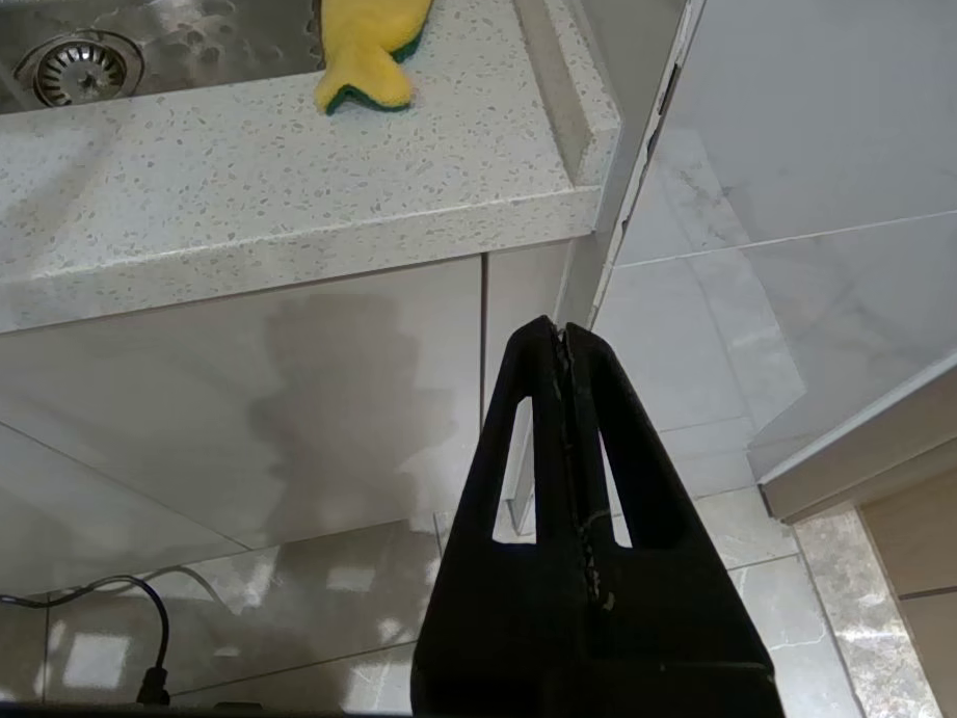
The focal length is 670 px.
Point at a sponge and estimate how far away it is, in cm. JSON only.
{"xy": [379, 53], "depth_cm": 31.8}
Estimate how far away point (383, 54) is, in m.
0.318
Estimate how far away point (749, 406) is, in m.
0.638
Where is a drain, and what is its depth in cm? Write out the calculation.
Location: (83, 69)
Endpoints: (18, 78), (141, 56)
Apparent size = √((141 - 18)² + (78 - 56)²) = 125 px
True size ≈ 11.1 cm
Depth = focal length · true size / apparent size = 670 · 11.1 / 125 = 59.5 cm
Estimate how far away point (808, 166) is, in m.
0.298
